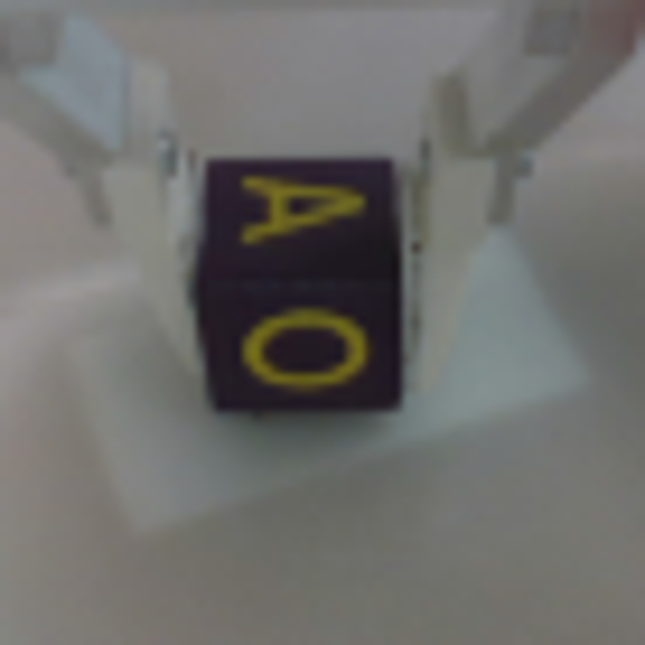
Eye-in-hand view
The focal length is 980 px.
Depth to point 238,257, please. Answer in inches.
Answer: 6.5 inches.
If you stretched a string from point 135,518 straight to point 238,257, how long would it be (inches)?
Answer: 2.0 inches.
Estimate the distance that separates point 135,621 and point 387,257. Answer in inches.
Answer: 2.9 inches.
I want to know how far point 229,191 is from the camera. Answer in inches.
Answer: 6.8 inches.
Tell me the distance from the camera to point 257,238. Answer in inches.
Answer: 6.6 inches.
Point 135,518 is less than 3 inches from camera, true?
Answer: No.
